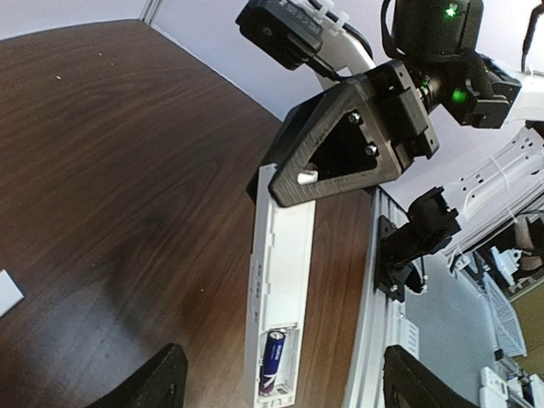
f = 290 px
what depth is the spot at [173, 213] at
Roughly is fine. Roughly 30 centimeters
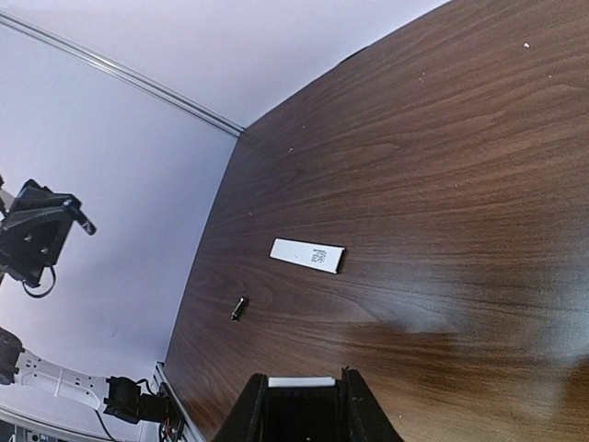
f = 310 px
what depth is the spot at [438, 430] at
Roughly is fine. Roughly 17 centimeters
